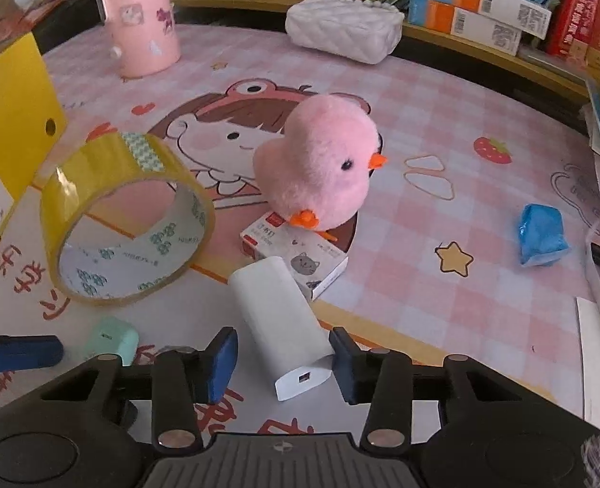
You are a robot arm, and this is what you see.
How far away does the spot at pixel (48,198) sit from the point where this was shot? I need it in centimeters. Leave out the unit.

13.7

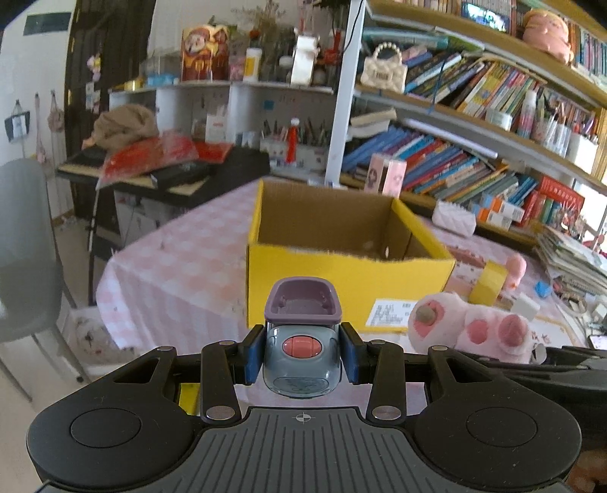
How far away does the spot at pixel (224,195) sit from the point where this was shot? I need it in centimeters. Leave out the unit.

66.8

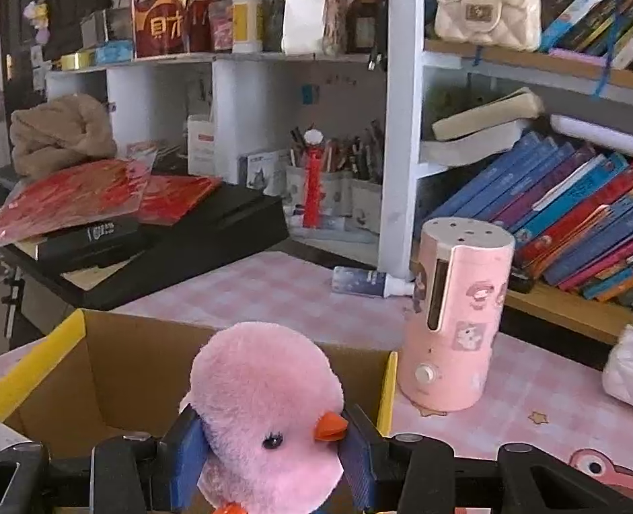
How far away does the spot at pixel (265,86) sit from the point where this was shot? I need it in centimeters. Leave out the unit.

94.4

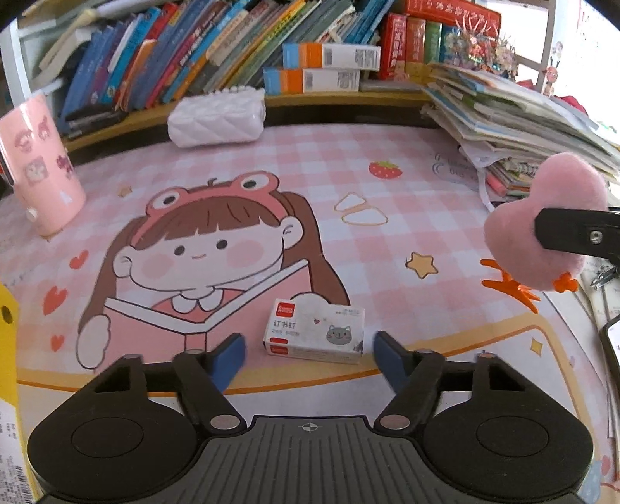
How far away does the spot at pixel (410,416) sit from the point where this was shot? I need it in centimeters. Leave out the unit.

6.1

